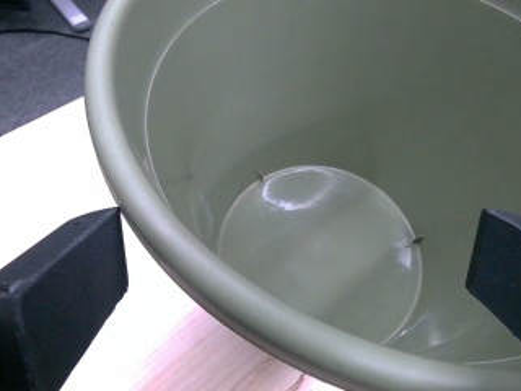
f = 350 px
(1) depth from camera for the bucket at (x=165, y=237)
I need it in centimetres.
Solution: 7.9 centimetres
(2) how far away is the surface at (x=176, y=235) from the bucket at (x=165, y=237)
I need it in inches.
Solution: 0.1 inches
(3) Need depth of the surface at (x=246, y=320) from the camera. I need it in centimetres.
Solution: 7.1 centimetres
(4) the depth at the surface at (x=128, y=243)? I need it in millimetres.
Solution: 292 millimetres
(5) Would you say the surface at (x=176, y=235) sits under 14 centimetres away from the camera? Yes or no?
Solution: yes
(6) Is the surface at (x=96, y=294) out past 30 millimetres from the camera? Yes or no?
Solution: yes
